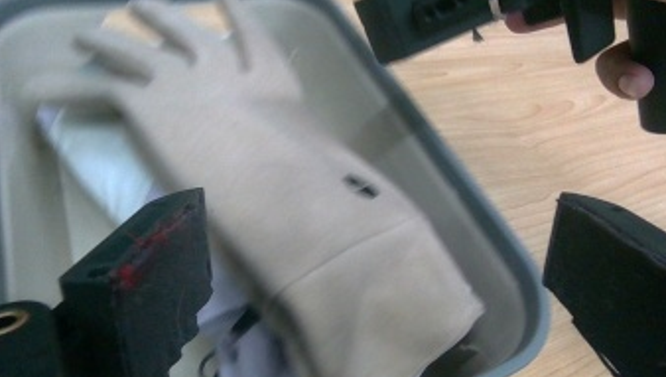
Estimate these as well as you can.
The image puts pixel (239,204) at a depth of six inches.
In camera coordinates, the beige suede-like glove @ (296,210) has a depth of six inches.
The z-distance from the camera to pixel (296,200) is six inches.
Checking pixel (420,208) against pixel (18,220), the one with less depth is pixel (18,220).
